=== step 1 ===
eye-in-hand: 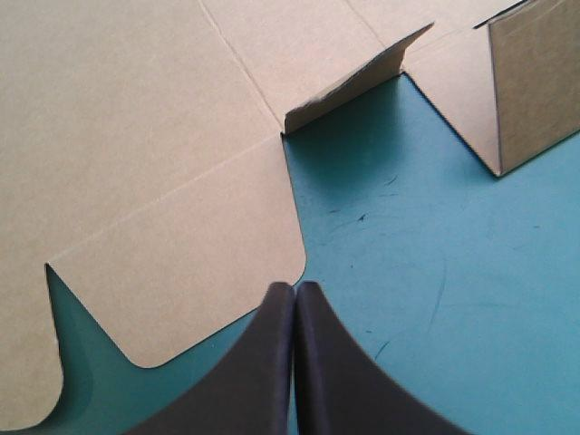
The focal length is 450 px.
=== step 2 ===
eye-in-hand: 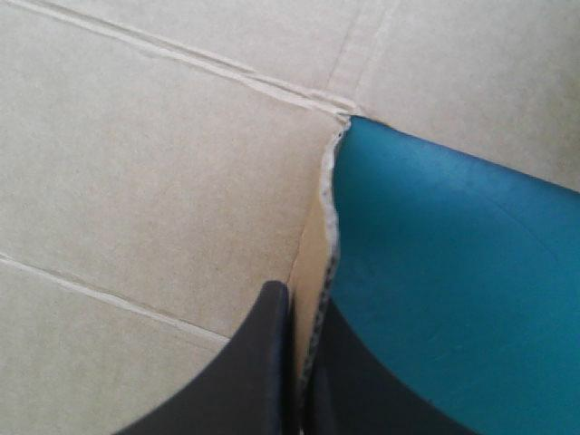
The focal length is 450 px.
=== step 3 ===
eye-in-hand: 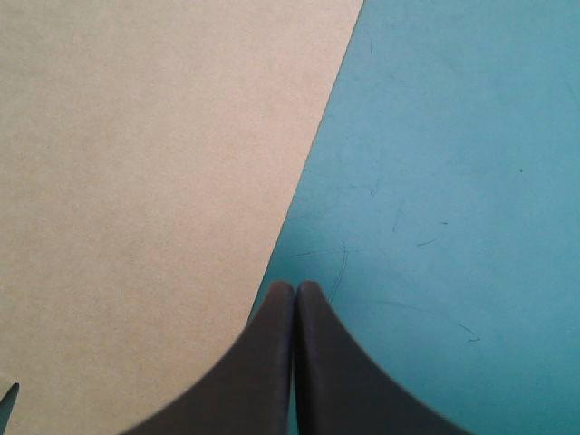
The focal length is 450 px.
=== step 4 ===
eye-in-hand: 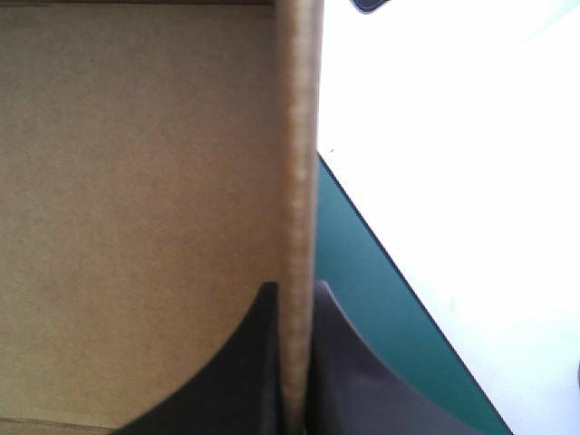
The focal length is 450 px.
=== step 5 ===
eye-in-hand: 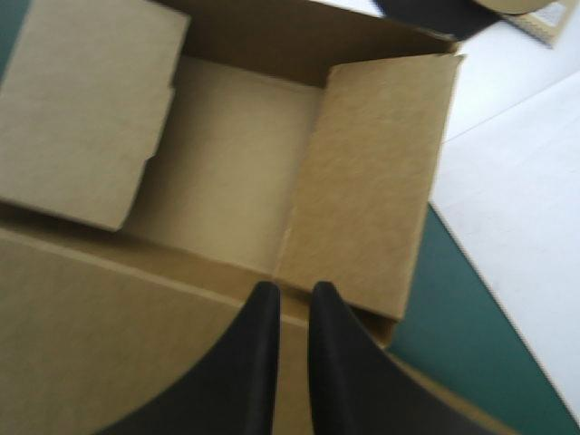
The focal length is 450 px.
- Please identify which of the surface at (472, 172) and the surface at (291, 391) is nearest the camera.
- The surface at (291, 391).
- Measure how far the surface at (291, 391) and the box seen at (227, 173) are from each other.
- 20.7 centimetres.
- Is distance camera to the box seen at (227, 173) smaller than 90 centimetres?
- Yep.
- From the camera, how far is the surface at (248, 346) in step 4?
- 8.5 centimetres.
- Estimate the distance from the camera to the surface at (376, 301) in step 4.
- 29.9 centimetres.
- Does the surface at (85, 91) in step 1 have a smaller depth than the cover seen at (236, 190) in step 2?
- Nope.
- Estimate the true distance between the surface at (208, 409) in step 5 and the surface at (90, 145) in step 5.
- 26.3 centimetres.
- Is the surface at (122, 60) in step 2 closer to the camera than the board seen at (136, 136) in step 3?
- Yep.
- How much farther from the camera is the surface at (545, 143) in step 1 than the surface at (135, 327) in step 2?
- 9.9 centimetres.
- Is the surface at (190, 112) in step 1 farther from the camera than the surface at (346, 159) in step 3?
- Yep.
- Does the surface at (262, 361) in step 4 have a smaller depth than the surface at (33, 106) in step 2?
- Yep.
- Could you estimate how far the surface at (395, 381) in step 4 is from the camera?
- 7.5 centimetres.
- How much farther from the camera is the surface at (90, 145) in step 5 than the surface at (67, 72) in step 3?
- 4.0 centimetres.
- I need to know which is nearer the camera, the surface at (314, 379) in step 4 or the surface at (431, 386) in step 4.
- The surface at (314, 379) in step 4.
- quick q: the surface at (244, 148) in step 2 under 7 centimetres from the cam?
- Nope.
